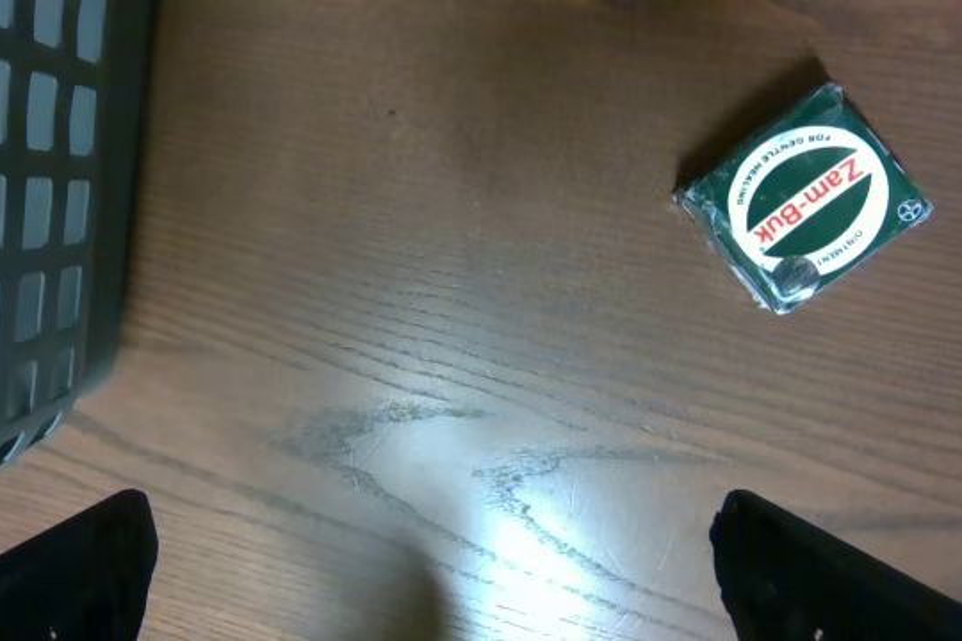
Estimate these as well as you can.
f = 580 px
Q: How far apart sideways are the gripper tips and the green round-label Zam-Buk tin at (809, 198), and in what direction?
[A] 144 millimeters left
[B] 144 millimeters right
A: B
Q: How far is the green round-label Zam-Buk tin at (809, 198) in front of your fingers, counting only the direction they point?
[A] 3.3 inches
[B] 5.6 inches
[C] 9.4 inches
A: B
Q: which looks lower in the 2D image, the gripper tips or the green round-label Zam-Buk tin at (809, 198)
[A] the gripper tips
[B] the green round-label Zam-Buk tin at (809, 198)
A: A
